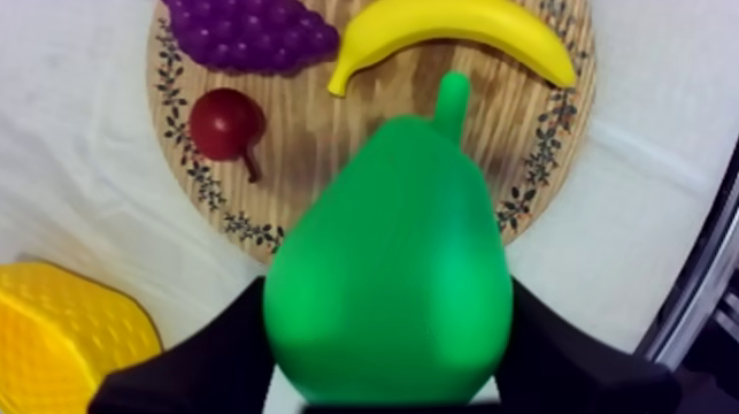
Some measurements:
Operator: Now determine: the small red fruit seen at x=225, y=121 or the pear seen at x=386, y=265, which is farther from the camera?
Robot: small red fruit
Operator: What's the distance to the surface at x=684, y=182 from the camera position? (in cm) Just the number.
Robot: 28.5
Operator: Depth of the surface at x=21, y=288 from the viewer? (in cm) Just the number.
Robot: 30.8
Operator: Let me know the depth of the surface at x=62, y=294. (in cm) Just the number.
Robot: 33.5
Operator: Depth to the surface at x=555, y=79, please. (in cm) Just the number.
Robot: 26.5
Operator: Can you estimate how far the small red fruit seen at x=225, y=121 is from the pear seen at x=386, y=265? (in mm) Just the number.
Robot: 227
